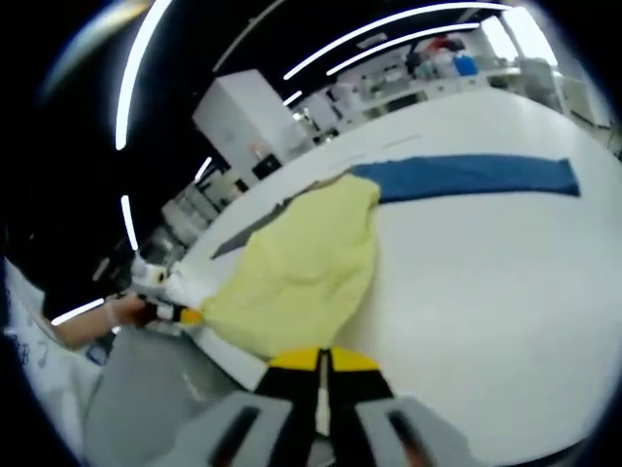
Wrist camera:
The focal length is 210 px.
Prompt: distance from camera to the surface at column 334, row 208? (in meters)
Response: 0.334m

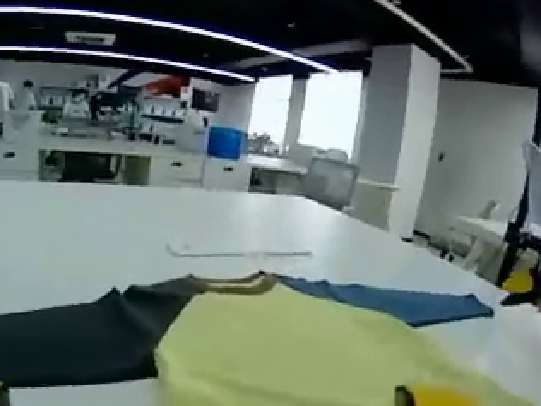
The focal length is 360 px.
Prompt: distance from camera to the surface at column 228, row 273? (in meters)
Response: 0.554m

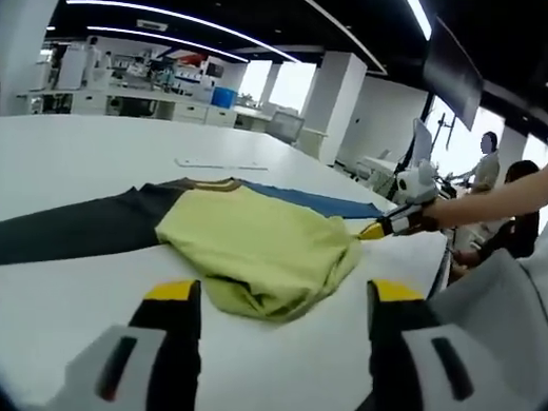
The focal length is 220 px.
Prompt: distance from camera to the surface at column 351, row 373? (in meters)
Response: 0.173m

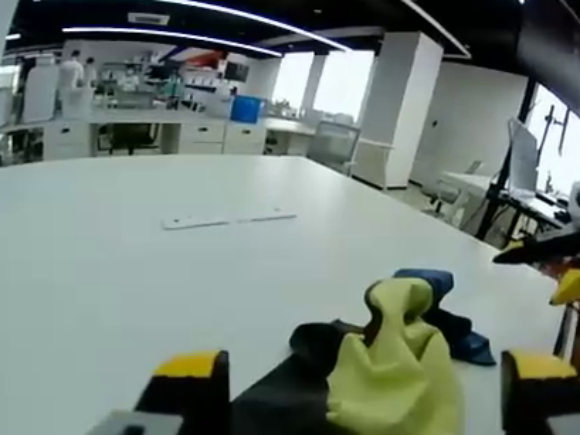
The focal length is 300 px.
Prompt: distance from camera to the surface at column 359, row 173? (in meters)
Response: 4.364m

